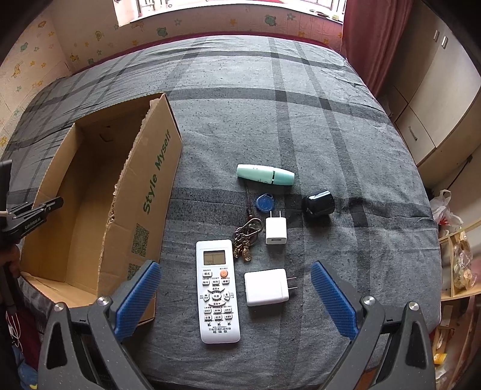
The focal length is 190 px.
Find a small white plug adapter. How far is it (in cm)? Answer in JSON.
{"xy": [276, 226], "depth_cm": 23.2}
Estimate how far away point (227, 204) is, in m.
0.263
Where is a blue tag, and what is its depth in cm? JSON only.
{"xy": [264, 203], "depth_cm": 26.2}
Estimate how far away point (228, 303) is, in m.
0.197
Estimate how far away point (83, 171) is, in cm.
27.2
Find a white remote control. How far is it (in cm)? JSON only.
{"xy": [216, 279], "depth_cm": 21.0}
